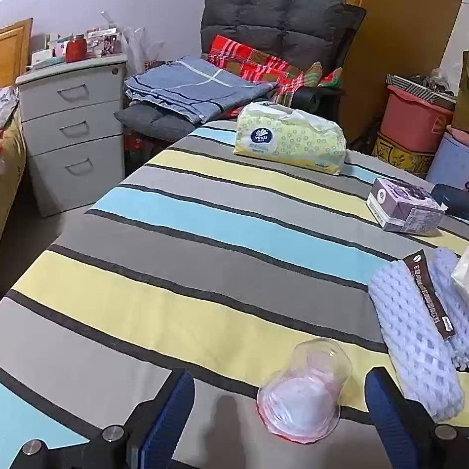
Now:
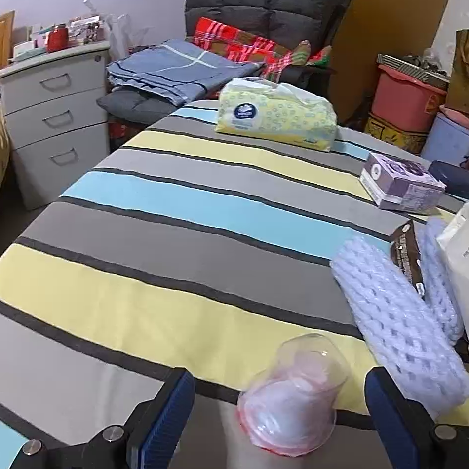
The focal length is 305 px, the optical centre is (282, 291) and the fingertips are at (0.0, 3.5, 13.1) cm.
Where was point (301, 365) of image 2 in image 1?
[312, 364]
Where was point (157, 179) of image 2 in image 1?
[181, 198]
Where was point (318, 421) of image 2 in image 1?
[325, 414]
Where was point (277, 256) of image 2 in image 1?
[291, 273]
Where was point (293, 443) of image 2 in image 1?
[304, 432]
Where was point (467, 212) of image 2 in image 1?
out of view
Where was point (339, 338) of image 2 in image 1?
[345, 345]
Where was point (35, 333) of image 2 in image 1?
[73, 332]
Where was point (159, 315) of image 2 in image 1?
[188, 321]
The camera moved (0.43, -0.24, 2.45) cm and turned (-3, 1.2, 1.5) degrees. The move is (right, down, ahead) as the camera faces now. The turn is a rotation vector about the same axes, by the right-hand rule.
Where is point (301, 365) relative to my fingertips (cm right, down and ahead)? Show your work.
In image 1: (312, 364)
Lens distortion: small
Corrected for the turn = (312, 364) rotated by (3, -1.2, -1.5) degrees = (307, 346)
Parallax in y = 346 − 365 = -19 px
Pixels from centre = 346 − 291 = 55 px
Depth = (focal length × move down − pixels from centre × move ahead) ÷ parallax = (305 × (-0.24) − 55 × 2.45) ÷ (-19) = (-73.2 − 134.75) ÷ (-19) = -207.95 ÷ (-19) = 10.9 cm
Right of the camera = (x − centre x) × depth ÷ focal length = (301 − 282) × 10.9 ÷ 305 = 0.7 cm
Down from the camera = (y − centre y) × depth ÷ focal length = (365 − 291) × 10.9 ÷ 305 = 2.6 cm
From the fingertips = (right, down, depth) − fingertips = (0.7, 2.6, 10.9) − (0.0, 3.5, 13.1) = (0.7, -0.9, -2.2) cm
If I closed now, would that point be between the fingertips? maybe
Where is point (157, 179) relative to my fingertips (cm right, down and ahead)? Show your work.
In image 1: (181, 198)
Lens distortion: too large to triangulate
Depth ≈ 22.1 cm
Right of the camera ≈ -10.2 cm
Down from the camera ≈ -9.1 cm
From the fingertips = (right, down, depth) − fingertips = (-10.2, -9.1, 22.1) − (0.0, 3.5, 13.1) = (-10.2, -12.6, 9.0) cm
If I closed now, would that point be between the fingertips? no
